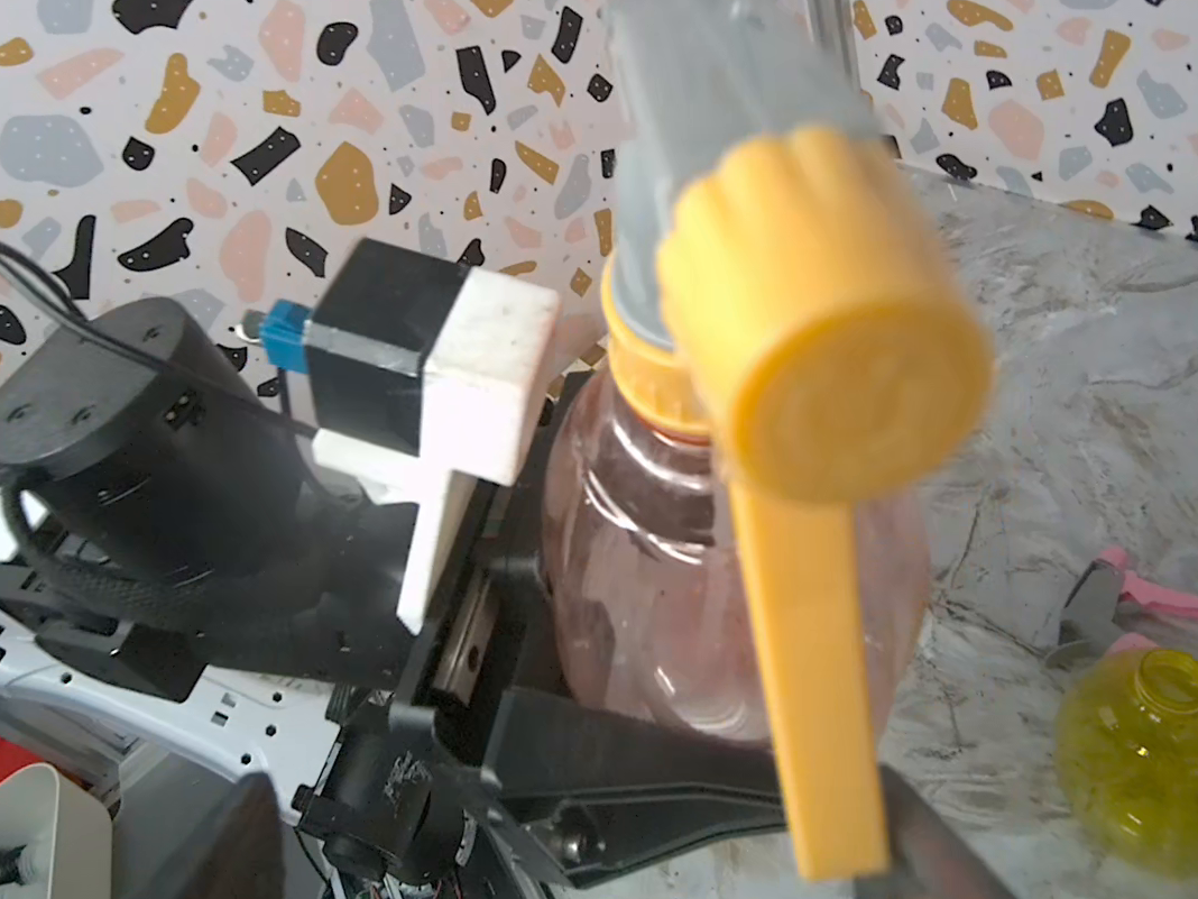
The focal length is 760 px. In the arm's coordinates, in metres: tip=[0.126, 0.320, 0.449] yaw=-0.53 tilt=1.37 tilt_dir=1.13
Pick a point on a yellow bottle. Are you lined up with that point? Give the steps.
Yellow bottle: pixel (1159, 771)
Where the gripper would land if it went straight down: below the picture
Gap right in the picture ≈ 0.153 m
Gap up in the picture ≈ 0.122 m
Picture right, in the arm's axes = (cos(yaw), sin(yaw)) = (cos(-0.53), sin(-0.53)) = (0.863, -0.506)
Picture up, in the arm's axes = (-sin(yaw), cos(yaw)) = (0.506, 0.863)
Move = gap right * picture right + gap up * picture up = 0.153 * (0.863, -0.506) + 0.122 * (0.506, 0.863) = (0.194, 0.028) m
New position = tip + move = (0.126, 0.320) + (0.194, 0.028) = (0.320, 0.348) m
Distance to move = sqrt(0.194^2 + 0.028^2) = 0.196 m
Lined up (within 0.02 m)? 0.196 >= 0.02, so no
